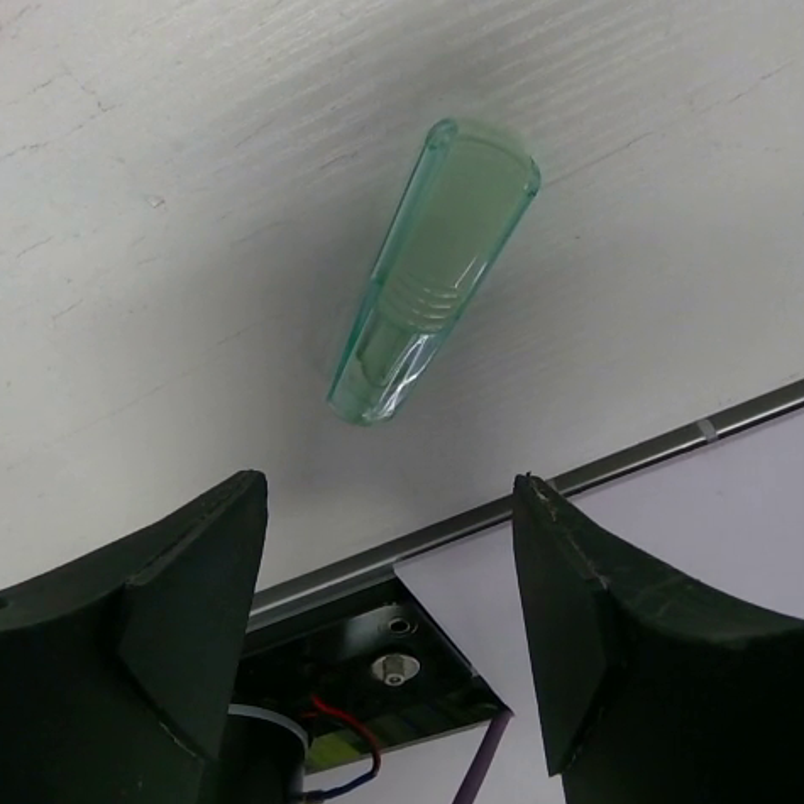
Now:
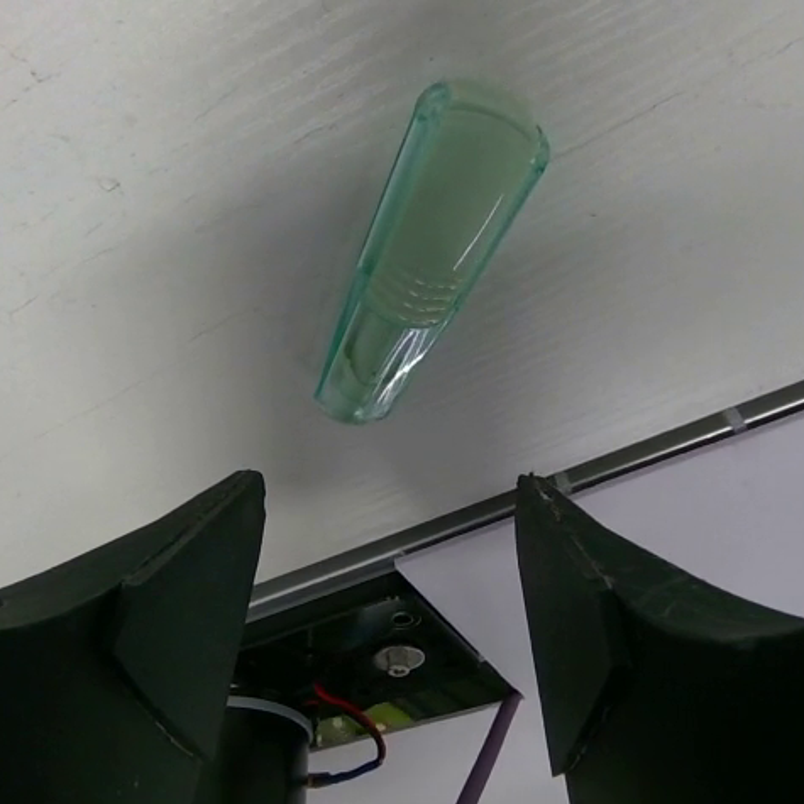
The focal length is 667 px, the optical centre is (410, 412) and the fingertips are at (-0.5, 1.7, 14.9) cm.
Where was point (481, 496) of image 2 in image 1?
[476, 503]
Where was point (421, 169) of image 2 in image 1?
[432, 190]
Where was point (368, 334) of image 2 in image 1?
[379, 339]
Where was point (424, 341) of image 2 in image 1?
[429, 347]
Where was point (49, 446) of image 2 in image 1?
[75, 446]
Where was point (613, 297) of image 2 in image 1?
[595, 313]
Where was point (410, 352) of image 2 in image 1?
[417, 357]
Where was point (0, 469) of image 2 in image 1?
[26, 469]
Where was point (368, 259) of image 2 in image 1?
[381, 271]
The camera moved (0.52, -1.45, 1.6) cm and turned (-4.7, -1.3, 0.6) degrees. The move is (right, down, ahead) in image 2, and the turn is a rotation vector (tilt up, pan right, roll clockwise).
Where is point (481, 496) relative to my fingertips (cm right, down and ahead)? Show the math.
Match in image 1: (476, 503)
Lens distortion: small
Corrected for the turn = (476, 503) rotated by (4.7, 1.3, -0.6) degrees = (491, 447)
Parallax in y = 447 - 496 = -49 px
Pixels from centre = 447 - 412 = 35 px
Depth = (focal length × move down - pixels from centre × move ahead) / parallax = (667 × (-1.45) - 35 × 1.6) / (-49) = (-967.15 - 56) / (-49) = -1023.15 / (-49) = 20.9 cm
Right of the camera = (x - centre x) × depth / focal length = (481 - 410) × 20.9 / 667 = 2.2 cm
Down from the camera = (y - centre y) × depth / focal length = (496 - 412) × 20.9 / 667 = 2.6 cm
Offset = (right, down, depth) - fingertips = (2.2, 2.6, 20.9) - (-0.5, 1.7, 14.9) = (2.7, 0.9, 6.0) cm
Between the fingers? no
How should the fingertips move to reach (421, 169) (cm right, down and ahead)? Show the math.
Match in image 1: (432, 190)
Lens distortion: small
Corrected for the turn = (432, 190) rotated by (4.7, 1.3, -0.6) degrees = (445, 127)
Parallax in y = 127 - 169 = -42 px
Pixels from centre = 127 - 412 = -285 px
Depth = (focal length × move down - pixels from centre × move ahead) / parallax = (667 × (-1.45) - (-285) × 1.6) / (-42) = (-967.15 - (-456)) / (-42) = -511.15 / (-42) = 12.2 cm
Right of the camera = (x - centre x) × depth / focal length = (421 - 410) × 12.2 / 667 = 0.2 cm
Down from the camera = (y - centre y) × depth / focal length = (169 - 412) × 12.2 / 667 = -4.4 cm
Offset = (right, down, depth) - fingertips = (0.2, -4.4, 12.2) - (-0.5, 1.7, 14.9) = (0.7, -6.1, -2.7) cm
Between the fingers? no
